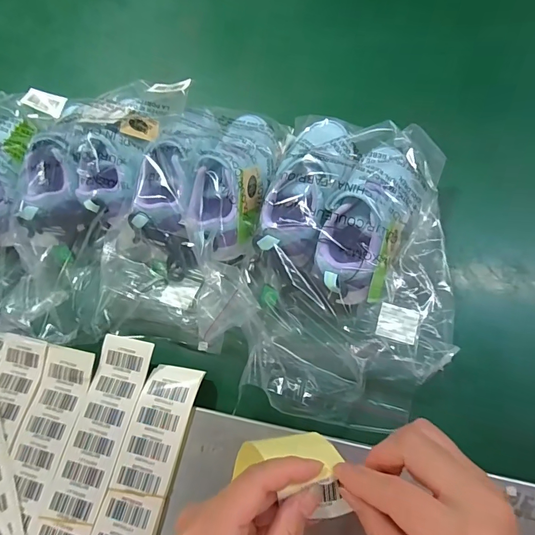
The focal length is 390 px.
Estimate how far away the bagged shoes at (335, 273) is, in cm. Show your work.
Endpoints: (339, 119), (339, 426)
Physical size ≈ 30.3 cm
Size in pixels = 426 − 119 = 307 px
Distance from the camera = focal length × physical size ÷ size in pixels = 390 × 30.3 ÷ 307 = 38.5 cm
